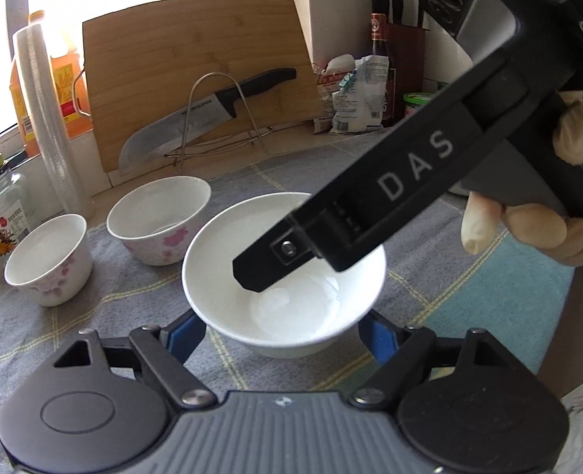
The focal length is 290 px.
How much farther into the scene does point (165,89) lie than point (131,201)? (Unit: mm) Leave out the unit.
65
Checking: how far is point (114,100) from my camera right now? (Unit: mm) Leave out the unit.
317
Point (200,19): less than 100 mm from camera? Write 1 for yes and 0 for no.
0
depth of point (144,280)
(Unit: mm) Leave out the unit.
248
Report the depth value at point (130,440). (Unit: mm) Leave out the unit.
40
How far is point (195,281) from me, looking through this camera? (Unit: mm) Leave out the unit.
146
